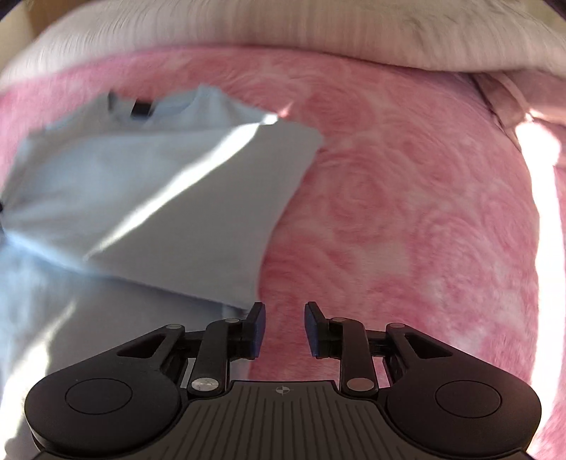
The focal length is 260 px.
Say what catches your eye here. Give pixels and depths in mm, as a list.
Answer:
- white ribbed cover (283, 32): 349 mm
- light blue shirt (169, 197): 212 mm

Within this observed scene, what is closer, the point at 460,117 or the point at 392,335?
the point at 392,335

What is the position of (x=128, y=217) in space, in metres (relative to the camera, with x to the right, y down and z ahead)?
(-0.134, -0.025, 0.199)

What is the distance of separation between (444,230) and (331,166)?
13.0 centimetres

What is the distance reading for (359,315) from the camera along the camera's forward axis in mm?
183

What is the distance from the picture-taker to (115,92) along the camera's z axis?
1.064 ft

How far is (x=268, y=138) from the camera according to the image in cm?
25.4

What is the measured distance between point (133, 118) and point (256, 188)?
22.5 cm

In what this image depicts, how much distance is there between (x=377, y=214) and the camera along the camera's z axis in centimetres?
22.7

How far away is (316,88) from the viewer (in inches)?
12.57

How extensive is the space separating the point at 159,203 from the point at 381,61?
44.1 centimetres

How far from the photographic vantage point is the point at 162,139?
250mm

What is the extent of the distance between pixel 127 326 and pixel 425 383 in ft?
0.608

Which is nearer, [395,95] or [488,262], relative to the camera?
[488,262]

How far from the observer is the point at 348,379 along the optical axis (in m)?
0.060

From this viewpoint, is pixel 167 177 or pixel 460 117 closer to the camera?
pixel 167 177

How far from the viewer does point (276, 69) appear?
342mm

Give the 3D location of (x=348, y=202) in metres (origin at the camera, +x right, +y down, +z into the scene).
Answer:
(0.059, -0.041, 0.232)
